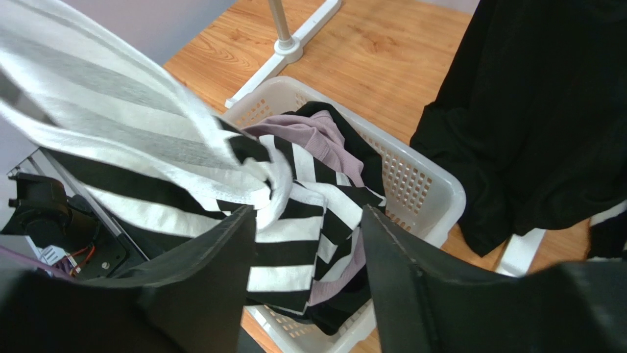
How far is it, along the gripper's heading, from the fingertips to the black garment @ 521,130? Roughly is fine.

Estimated 175 mm.

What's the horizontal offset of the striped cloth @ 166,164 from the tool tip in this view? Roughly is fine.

Roughly 90 mm to the left for the striped cloth @ 166,164.

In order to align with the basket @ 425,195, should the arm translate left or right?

Right, as far as I can tell.

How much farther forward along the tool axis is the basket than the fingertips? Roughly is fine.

That'd be 156 mm.

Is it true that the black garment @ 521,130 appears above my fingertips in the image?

Yes.

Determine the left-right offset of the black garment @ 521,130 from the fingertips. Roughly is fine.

233 mm to the right, more or less.

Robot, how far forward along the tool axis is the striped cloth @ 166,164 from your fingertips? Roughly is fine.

50 mm or so.

